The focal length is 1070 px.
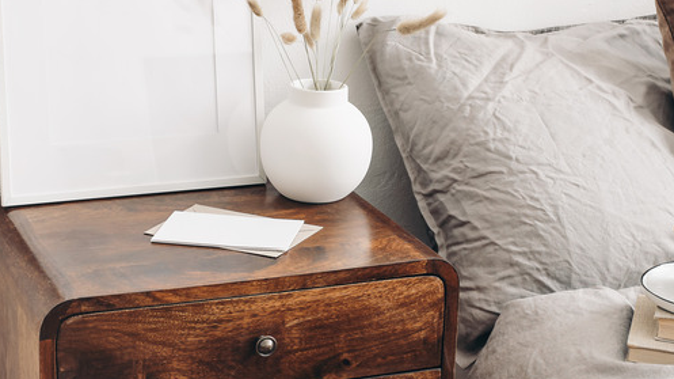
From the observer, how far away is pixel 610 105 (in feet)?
4.90

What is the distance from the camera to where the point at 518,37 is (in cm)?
157

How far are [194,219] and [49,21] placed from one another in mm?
308

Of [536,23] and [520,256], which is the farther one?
[536,23]

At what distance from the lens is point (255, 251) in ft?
3.96

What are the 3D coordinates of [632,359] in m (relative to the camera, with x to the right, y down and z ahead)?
(0.31, 0.18, 1.12)

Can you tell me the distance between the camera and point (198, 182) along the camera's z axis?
4.75ft

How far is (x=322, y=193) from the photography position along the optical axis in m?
1.38

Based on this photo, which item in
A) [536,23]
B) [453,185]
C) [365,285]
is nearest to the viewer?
[365,285]

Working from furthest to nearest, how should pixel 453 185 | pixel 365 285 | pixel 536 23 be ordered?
pixel 536 23 → pixel 453 185 → pixel 365 285

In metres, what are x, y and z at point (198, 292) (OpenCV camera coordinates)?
(-0.14, 0.11, 1.10)

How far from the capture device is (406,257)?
1.22m

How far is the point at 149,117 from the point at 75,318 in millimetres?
409

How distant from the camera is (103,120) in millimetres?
1385

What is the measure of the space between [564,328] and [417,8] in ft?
1.94

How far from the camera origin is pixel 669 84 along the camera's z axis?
1580 mm

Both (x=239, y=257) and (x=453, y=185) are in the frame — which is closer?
(x=239, y=257)

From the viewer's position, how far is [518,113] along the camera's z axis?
1429 millimetres

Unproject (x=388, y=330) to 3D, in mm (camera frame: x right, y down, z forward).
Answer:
(59, 160, 1214)

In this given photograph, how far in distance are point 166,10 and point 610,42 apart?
0.67 meters

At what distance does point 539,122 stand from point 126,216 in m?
0.55

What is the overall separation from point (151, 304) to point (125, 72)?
1.34ft

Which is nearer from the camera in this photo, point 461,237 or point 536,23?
point 461,237
